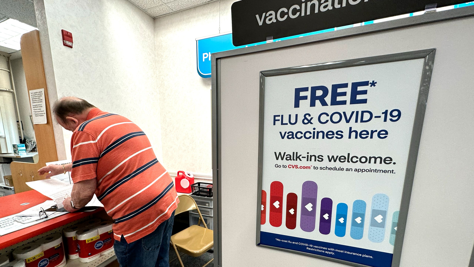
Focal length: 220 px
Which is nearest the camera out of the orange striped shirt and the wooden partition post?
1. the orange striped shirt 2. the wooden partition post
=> 1
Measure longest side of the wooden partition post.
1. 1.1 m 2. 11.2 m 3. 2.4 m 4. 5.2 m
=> 1
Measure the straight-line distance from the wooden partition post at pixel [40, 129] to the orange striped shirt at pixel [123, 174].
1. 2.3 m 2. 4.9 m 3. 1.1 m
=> 3
